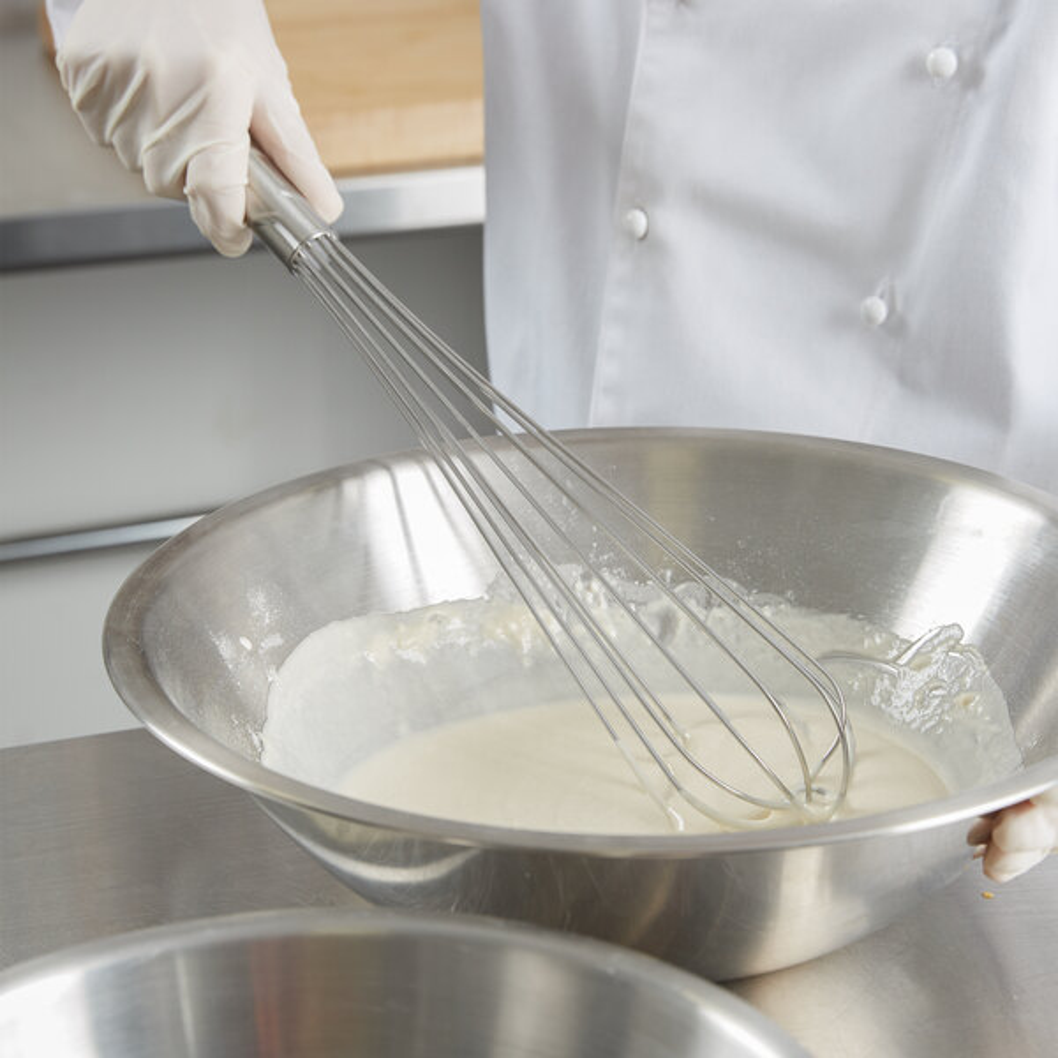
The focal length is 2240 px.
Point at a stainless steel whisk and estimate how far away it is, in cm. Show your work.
Location: (586, 558)
Endpoints: (253, 156), (819, 817)
Span in the image = √((819 - 253)² + (817 - 156)²) = 870 px
True span ≈ 33.0 cm
Distance = focal length × true span / span in the image = 2240 × 33.0 / 870 = 85.0 cm
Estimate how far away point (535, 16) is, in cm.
104.6
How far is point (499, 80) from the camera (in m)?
1.078
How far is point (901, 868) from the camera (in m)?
0.650
